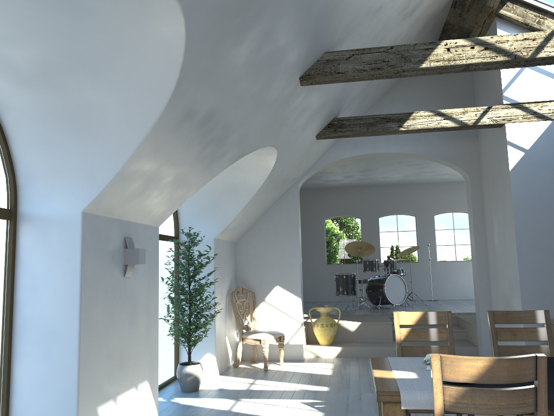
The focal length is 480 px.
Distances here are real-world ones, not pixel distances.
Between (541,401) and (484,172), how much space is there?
549 centimetres

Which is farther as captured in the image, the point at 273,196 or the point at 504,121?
the point at 273,196

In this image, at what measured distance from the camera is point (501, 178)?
621 centimetres

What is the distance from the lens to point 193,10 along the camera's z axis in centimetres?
256

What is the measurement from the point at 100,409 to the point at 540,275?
496 centimetres

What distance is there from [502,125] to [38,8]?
5.43m

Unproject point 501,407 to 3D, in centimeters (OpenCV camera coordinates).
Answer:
(93, 83, 200)

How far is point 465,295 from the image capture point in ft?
38.8

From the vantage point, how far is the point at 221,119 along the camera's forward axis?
382 cm

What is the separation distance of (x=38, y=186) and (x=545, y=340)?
13.1ft

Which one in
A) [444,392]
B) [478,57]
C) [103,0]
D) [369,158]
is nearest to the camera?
[444,392]

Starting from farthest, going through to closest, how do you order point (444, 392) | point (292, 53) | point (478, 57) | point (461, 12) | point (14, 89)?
point (461, 12), point (478, 57), point (292, 53), point (14, 89), point (444, 392)

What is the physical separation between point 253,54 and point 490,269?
16.9 ft

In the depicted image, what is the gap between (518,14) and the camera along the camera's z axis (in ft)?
19.6

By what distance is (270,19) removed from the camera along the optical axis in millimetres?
3220

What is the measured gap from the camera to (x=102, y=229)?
356cm

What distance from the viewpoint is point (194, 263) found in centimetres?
572

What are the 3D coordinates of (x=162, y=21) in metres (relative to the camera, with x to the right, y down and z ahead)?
(-0.61, -1.00, 2.58)

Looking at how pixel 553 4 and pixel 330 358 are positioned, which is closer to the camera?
pixel 553 4

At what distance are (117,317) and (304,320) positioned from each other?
5.04m

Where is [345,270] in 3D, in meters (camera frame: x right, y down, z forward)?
(1.75, 1.61, 12.35)

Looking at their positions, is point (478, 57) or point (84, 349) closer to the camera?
point (84, 349)

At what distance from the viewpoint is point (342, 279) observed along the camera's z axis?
10.1 metres
